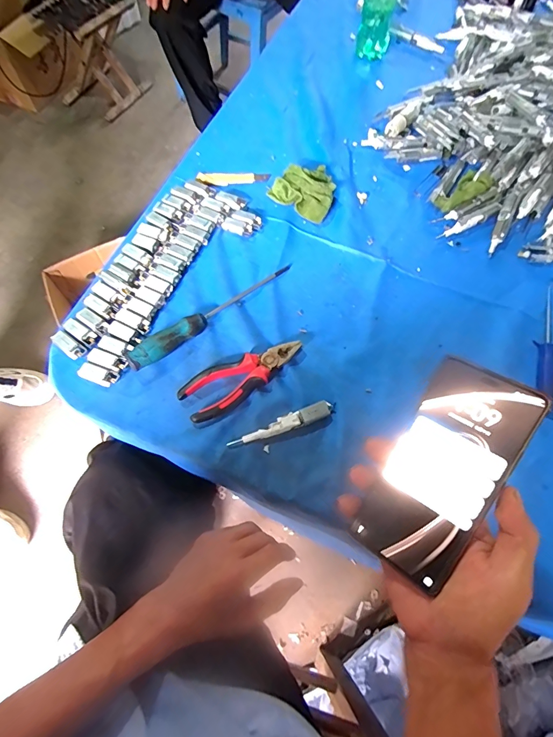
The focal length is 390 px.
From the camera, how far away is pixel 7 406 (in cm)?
109.9

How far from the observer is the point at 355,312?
521 millimetres

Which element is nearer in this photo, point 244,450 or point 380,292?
point 244,450

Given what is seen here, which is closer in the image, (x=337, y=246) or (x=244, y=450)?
(x=244, y=450)

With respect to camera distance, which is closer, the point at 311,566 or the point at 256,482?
the point at 256,482

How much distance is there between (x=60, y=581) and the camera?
3.267 ft

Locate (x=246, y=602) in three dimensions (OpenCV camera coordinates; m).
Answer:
(-0.029, 0.226, 0.372)

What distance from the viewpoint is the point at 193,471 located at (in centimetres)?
45.2

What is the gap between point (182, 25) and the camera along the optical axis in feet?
3.668

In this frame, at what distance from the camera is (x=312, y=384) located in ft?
1.555

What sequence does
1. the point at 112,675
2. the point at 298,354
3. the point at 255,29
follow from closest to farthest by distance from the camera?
the point at 112,675 → the point at 298,354 → the point at 255,29

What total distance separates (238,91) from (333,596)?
109.4 centimetres

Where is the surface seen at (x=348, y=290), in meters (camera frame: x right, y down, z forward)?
(0.100, -0.108, 0.536)

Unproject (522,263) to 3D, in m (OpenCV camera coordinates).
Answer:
(0.356, -0.152, 0.558)

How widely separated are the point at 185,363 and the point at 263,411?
0.116 meters

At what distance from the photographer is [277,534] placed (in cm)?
97.7

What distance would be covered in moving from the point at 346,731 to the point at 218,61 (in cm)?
222.0

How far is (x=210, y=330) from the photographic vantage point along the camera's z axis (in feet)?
1.645

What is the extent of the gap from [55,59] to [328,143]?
61.85 inches

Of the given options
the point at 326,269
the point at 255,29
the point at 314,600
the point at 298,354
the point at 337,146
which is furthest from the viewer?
the point at 255,29

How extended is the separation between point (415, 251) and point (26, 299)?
135.9cm

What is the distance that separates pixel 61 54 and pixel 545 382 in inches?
79.54

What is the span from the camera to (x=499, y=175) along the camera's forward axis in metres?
0.599
